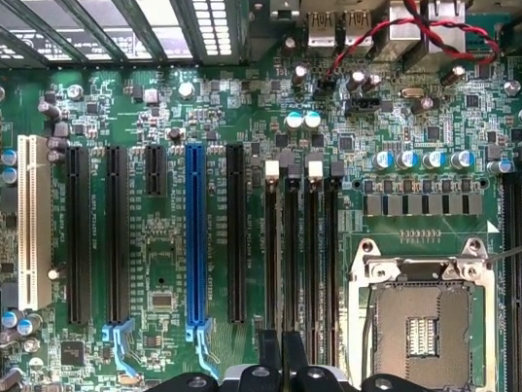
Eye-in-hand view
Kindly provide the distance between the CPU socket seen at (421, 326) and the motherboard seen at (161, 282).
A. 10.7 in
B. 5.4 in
B
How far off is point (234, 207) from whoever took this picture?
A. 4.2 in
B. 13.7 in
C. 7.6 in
C
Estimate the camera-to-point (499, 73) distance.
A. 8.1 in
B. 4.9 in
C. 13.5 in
A
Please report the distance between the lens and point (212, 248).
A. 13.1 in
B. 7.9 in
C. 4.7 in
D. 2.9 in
B
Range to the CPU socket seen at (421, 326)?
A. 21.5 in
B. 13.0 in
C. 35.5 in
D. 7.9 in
D
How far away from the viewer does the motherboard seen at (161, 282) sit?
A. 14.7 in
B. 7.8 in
B
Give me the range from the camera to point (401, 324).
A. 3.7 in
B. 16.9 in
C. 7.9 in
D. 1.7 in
C
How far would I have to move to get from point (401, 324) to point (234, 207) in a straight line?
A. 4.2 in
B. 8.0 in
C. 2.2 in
A
